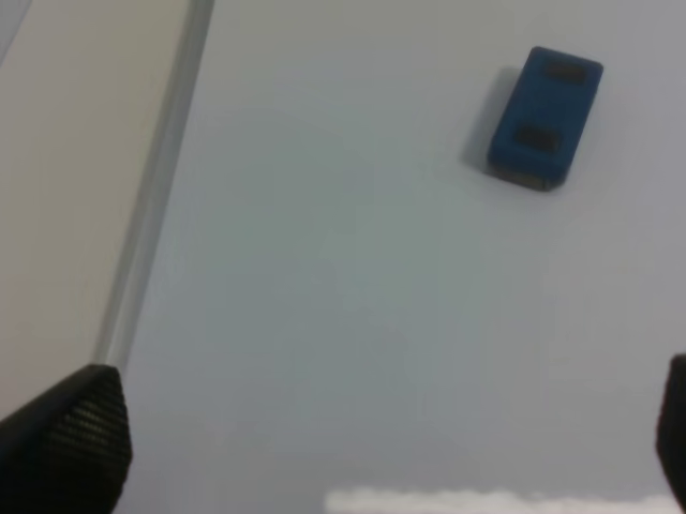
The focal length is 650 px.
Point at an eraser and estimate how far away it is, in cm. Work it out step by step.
Pixel: (545, 116)
Edge pixels: (520, 184), (565, 53)
Size in the image = √((565 − 520)² + (184 − 53)²) = 139 px
Physical size ≈ 10.3 cm
Depth = focal length × physical size ÷ size in the image = 650 × 10.3 ÷ 139 = 48.2 cm
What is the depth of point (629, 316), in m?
0.413
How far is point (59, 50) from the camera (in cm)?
52.1
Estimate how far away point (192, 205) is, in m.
0.457
